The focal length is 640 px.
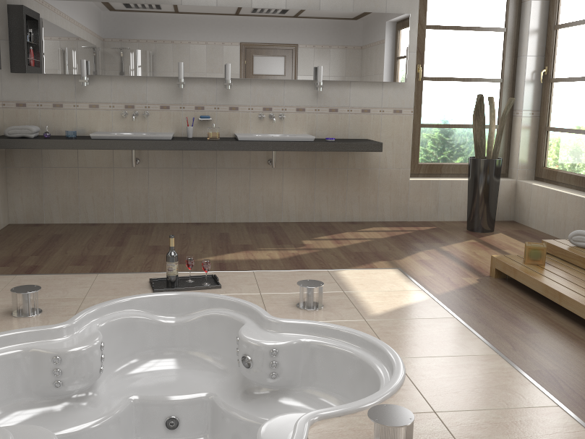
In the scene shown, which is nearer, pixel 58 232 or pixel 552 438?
pixel 552 438

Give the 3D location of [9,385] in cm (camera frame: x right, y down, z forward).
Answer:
(-132, 78, 299)

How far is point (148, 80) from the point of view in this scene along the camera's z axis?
18.2ft

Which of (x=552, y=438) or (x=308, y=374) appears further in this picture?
(x=308, y=374)

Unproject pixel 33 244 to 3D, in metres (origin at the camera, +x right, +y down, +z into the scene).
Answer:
(-1.98, 0.19, 4.88)

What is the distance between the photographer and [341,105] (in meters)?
5.84

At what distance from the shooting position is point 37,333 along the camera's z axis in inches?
121

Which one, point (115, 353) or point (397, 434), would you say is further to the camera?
point (115, 353)

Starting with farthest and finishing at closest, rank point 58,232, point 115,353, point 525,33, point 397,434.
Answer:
point 525,33 → point 58,232 → point 115,353 → point 397,434

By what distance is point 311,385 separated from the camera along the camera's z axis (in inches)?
127

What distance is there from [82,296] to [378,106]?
3.35 m

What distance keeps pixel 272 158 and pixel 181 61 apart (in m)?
1.14

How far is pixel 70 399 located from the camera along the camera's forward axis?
3.13 metres

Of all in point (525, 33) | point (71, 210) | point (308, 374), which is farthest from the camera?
point (525, 33)

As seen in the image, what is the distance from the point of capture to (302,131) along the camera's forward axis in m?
5.84

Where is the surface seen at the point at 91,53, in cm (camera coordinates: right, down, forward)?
(-170, -140, 537)

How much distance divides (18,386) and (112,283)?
100cm

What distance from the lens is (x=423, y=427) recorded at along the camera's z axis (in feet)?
7.46

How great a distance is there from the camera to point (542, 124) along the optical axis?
606 cm

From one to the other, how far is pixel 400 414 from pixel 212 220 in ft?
13.1

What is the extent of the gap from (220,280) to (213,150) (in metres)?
2.01

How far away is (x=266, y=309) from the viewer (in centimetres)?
350

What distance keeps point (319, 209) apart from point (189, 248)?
157 centimetres
